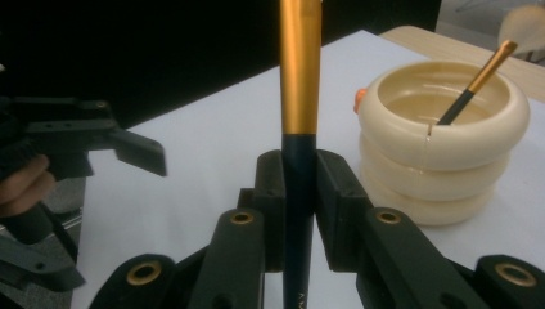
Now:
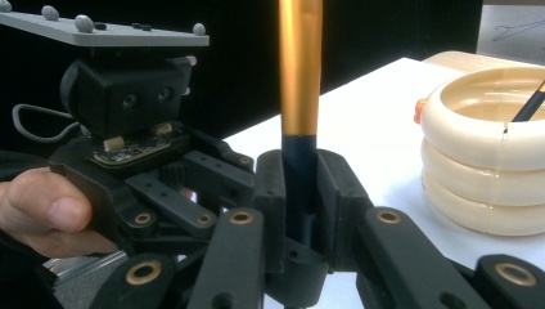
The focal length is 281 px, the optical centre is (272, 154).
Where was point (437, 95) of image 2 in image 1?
[376, 88]
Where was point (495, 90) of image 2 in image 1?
[433, 82]
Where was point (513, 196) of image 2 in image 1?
[433, 192]
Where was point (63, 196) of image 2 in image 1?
out of view
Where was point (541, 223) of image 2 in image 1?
[455, 215]
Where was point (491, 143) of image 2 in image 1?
[416, 144]
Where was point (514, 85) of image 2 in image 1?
[451, 79]
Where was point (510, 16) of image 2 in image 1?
out of view
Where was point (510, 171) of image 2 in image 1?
[432, 171]
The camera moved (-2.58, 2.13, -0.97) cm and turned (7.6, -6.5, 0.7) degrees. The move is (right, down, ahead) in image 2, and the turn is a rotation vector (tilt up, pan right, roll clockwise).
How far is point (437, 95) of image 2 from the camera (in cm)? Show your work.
Same point in image 1: (376, 88)
Lens distortion: small
With the camera's turn undone = (376, 88) rotated by (-7.6, 6.5, -0.7) degrees = (410, 123)
Disparity in y = 123 - 95 = 28 px
Pixels from centre = 123 - 154 = -31 px
Depth = (focal length * move down - pixels from centre * move ahead) / disparity = (281 * 2.13 - (-31) * (-0.97)) / 28 = (598.53 - 30.07) / 28 = 568.46 / 28 = 20.3 cm
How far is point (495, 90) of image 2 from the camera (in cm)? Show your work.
Same point in image 1: (433, 82)
Lens distortion: small
With the camera's turn undone = (433, 82) rotated by (-7.6, 6.5, -0.7) degrees = (473, 115)
Disparity in y = 115 - 90 = 25 px
Pixels from centre = 115 - 154 = -39 px
Depth = (focal length * move down - pixels from centre * move ahead) / disparity = (281 * 2.13 - (-39) * (-0.97)) / 25 = (598.53 - 37.83) / 25 = 560.7 / 25 = 22.4 cm
